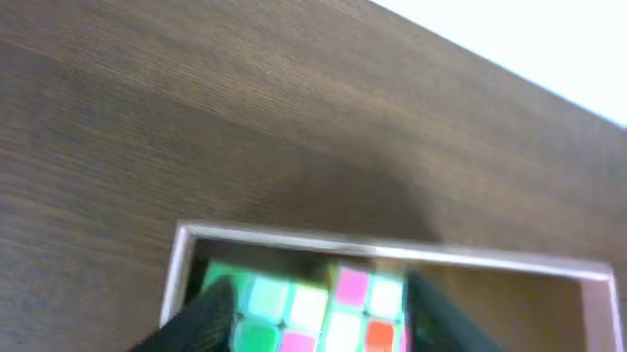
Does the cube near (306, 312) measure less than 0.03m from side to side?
yes
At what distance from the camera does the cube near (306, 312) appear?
14.5cm
